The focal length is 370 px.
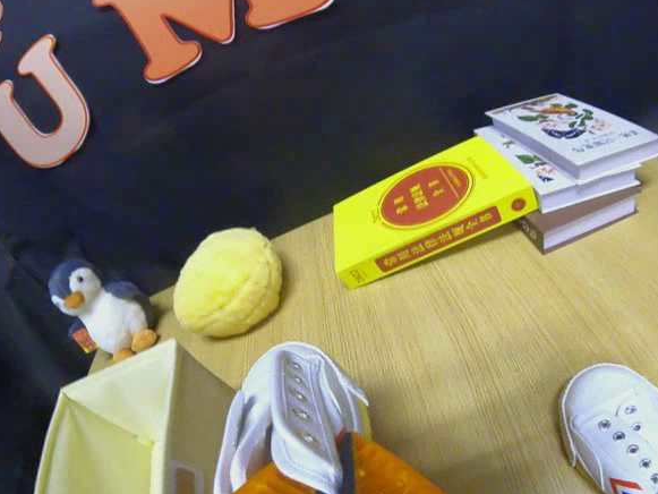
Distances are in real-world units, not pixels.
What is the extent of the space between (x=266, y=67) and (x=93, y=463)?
680mm

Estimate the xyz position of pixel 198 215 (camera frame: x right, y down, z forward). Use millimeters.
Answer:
(-272, -79, 745)

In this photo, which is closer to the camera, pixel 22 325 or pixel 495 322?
pixel 495 322

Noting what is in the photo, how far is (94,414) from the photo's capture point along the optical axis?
1.003 feet

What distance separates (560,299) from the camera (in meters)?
0.314

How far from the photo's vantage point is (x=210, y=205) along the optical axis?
28.68 inches

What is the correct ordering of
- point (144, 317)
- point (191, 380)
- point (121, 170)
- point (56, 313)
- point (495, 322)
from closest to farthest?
point (191, 380) → point (495, 322) → point (144, 317) → point (121, 170) → point (56, 313)

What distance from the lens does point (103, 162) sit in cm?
65.6

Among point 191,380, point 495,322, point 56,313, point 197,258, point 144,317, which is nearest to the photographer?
point 191,380

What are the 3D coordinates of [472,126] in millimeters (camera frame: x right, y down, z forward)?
(260, -259, 614)

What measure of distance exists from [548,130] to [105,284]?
734mm

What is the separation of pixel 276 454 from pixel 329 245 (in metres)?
0.474

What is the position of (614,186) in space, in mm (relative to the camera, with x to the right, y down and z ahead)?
(334, -94, 339)

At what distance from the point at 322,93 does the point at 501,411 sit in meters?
0.586

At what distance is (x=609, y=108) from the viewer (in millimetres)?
560

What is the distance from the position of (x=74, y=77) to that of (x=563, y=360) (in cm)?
89.7

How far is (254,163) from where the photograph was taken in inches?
26.42

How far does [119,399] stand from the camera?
296 millimetres

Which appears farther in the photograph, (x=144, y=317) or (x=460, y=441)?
(x=144, y=317)

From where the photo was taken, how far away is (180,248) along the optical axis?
2.624 ft

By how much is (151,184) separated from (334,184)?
37.4cm

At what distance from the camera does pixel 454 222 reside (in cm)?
40.1

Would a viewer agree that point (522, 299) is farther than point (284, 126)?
No
